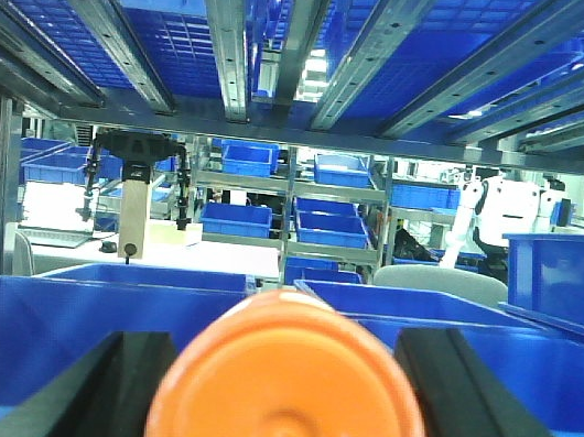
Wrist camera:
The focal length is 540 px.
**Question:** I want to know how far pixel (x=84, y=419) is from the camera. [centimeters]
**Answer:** Maybe 9.4 cm.

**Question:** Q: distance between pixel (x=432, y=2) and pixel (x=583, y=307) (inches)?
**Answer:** The distance is about 26.2 in.

